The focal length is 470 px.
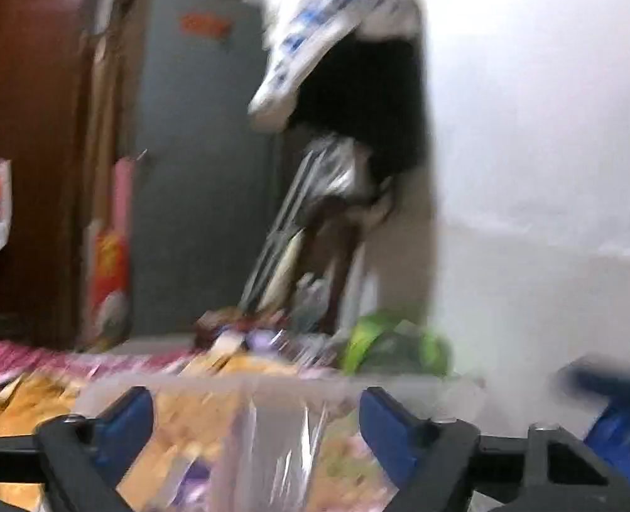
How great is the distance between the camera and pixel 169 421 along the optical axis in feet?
0.965

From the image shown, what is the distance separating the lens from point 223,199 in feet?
8.434

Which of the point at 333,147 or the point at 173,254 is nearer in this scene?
the point at 333,147

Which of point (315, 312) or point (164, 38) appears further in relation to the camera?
point (164, 38)

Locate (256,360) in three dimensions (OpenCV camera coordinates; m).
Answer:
(-0.159, 0.288, 1.263)

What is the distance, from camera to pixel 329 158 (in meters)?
1.633

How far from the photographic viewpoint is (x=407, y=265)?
1335 mm

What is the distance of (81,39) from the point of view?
1.876 meters

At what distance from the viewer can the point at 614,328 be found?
692 millimetres

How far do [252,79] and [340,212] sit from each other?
1.302 metres

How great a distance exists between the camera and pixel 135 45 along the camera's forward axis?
7.486ft

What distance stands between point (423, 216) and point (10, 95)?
187.4 cm

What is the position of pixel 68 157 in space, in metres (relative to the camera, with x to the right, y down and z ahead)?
(-1.138, -0.483, 1.939)

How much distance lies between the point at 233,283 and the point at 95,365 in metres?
1.583

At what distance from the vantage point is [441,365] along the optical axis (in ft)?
2.448

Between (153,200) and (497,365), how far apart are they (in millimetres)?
2010

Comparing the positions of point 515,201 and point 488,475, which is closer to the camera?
point 488,475

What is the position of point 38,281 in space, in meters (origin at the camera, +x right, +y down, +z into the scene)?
(-1.309, 0.104, 1.942)

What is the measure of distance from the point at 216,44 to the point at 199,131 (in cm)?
51.1

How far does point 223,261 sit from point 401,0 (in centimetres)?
176.5

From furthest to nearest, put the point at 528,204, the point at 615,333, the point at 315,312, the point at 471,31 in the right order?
the point at 315,312, the point at 471,31, the point at 528,204, the point at 615,333

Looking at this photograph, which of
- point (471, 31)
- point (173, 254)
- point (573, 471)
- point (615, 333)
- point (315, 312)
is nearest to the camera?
point (573, 471)

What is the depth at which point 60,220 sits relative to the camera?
1951 millimetres
